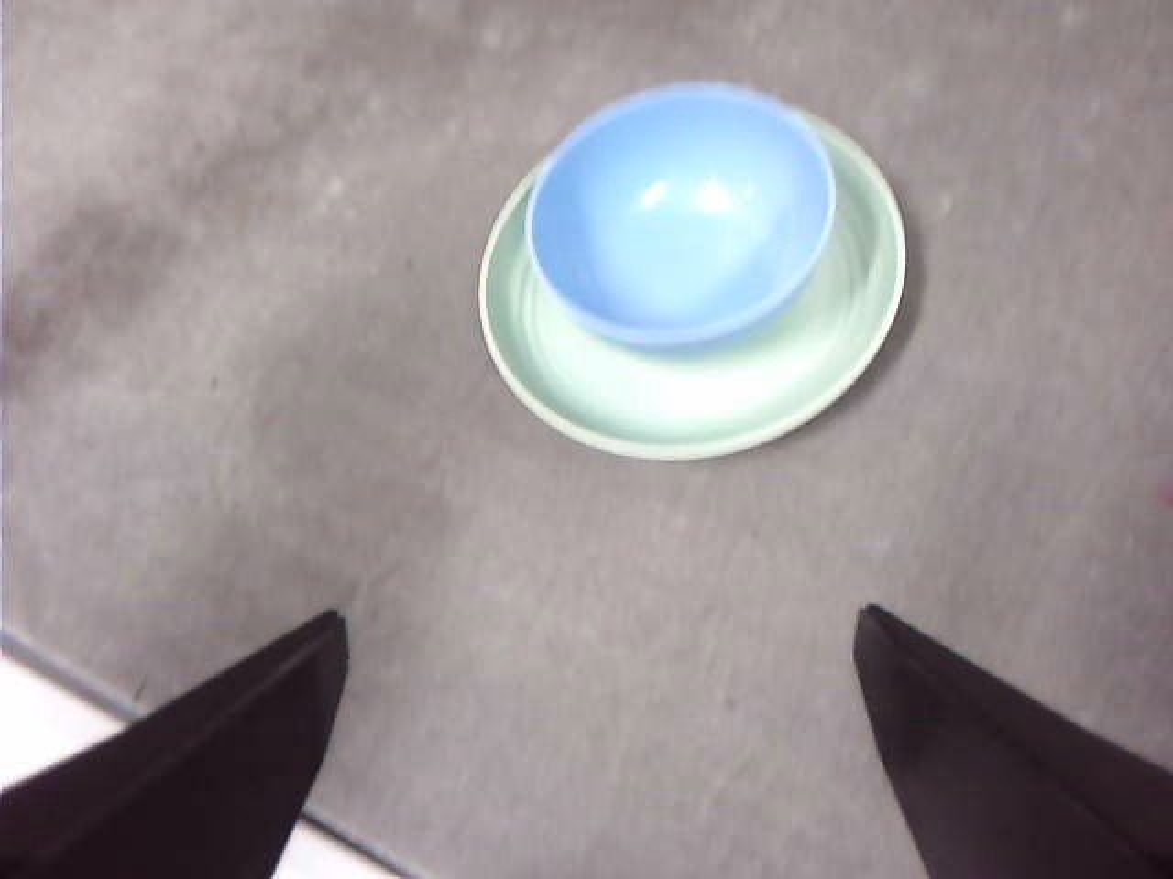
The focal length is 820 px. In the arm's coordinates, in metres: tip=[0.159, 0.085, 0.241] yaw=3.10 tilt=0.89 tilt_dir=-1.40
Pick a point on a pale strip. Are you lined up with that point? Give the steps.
Pale strip: at (55, 704)
Going straight down, the gripper lands at: (741, 789)
Gap right in the image ≈ -0.314 m
Gap up in the image ≈ 0.038 m
Image right, in the arm's axes = (cos(yaw), sin(yaw)) = (cos(3.10), sin(3.10)) = (-0.999, 0.042)
Image up, in the arm's axes = (-sin(yaw), cos(yaw)) = (-0.042, -0.999)
Move = gap right × image right + gap up × image up = -0.314 × (-0.999, 0.042) + 0.038 × (-0.042, -0.999) = (0.312, -0.051) m
New position = tip + move = (0.159, 0.085) + (0.312, -0.051) = (0.471, 0.034) m
Distance to move = √(0.312² + (-0.051)²) = 0.316 m
Lined up (within 0.02 m)? 0.316 ≥ 0.02, so no
